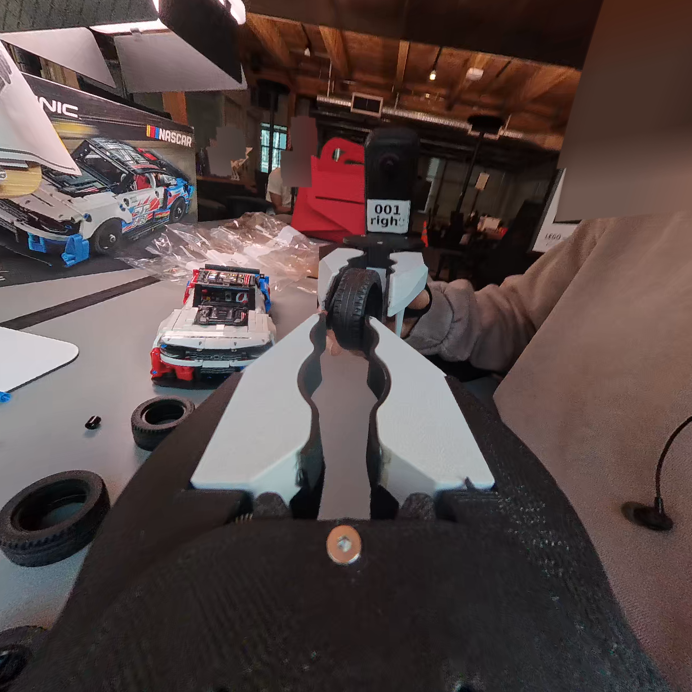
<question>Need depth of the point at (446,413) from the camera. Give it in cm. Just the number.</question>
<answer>8</answer>
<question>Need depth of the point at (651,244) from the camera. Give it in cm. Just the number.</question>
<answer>22</answer>
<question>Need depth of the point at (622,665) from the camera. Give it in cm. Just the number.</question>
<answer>4</answer>
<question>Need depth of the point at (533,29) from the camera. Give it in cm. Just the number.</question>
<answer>290</answer>
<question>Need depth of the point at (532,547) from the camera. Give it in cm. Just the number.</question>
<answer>5</answer>
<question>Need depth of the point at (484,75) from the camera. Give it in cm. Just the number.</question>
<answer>474</answer>
